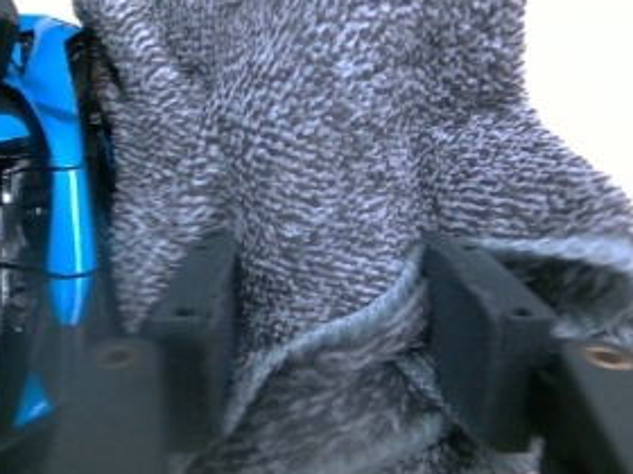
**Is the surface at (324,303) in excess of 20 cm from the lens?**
No.

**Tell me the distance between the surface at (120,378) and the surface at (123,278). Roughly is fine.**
3 cm.

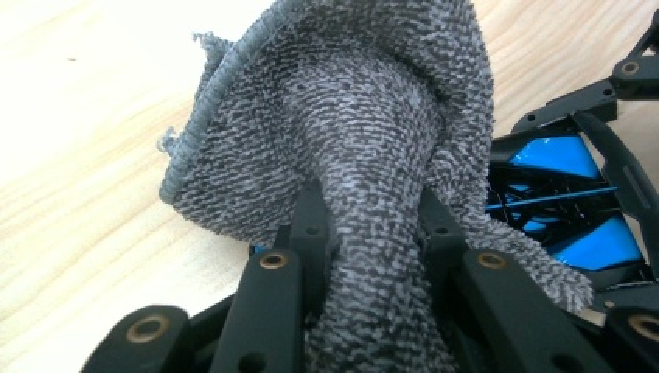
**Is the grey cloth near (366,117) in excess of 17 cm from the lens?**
No.

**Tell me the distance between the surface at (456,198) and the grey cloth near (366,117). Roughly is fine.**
4 cm.

